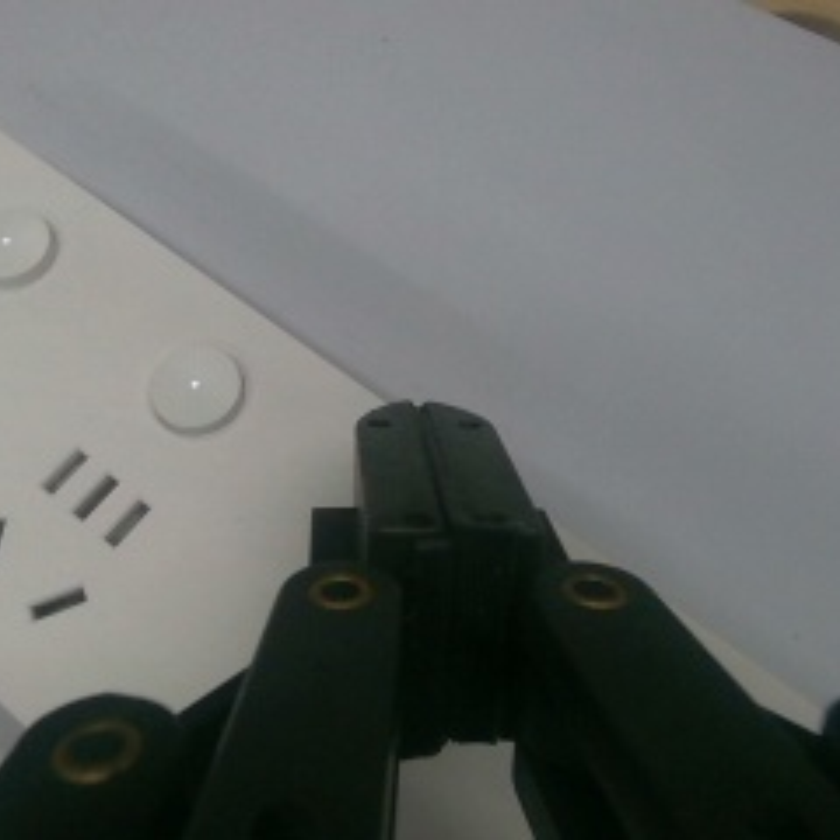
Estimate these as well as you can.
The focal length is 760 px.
The camera is separated from the round button near x=194, y=386 by 11.6 cm.
The round button near x=194, y=386 is approximately 1.4 cm in width.
